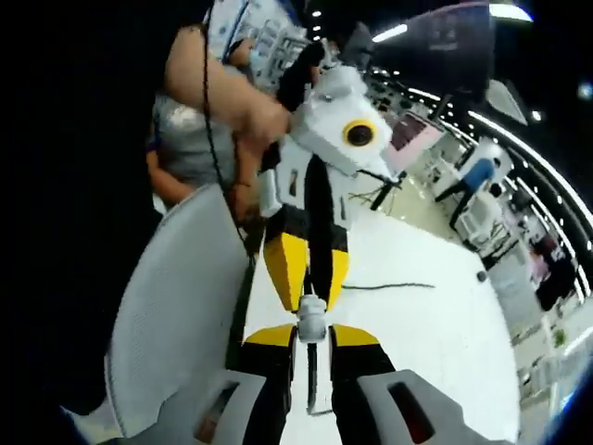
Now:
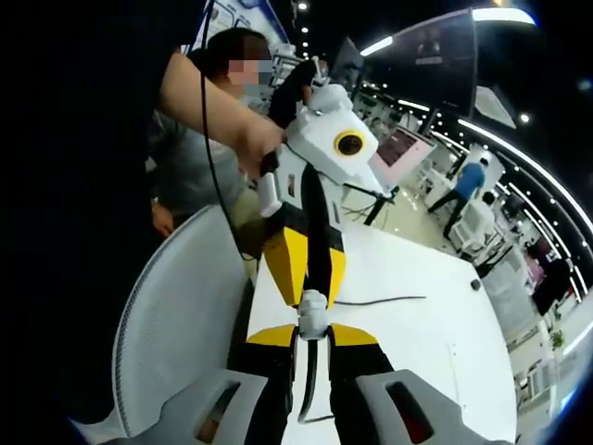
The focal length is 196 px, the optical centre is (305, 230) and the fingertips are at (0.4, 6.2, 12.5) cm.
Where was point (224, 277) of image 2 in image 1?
[222, 261]
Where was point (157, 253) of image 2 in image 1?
[154, 238]
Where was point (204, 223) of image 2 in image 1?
[201, 204]
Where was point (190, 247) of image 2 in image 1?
[187, 230]
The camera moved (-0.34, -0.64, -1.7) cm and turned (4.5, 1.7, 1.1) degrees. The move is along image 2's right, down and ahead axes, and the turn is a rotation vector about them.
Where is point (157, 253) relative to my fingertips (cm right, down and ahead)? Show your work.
Match in image 1: (154, 238)
Lens distortion: too large to triangulate
Estimated depth ≈ 19.8 cm
Right of the camera ≈ -18.8 cm
Down from the camera ≈ 3.0 cm
Offset = (right, down, depth) − fingertips = (-18.8, 3.0, 19.8) − (0.4, 6.2, 12.5) = (-19.2, -3.2, 7.3) cm
Between the fingers? no
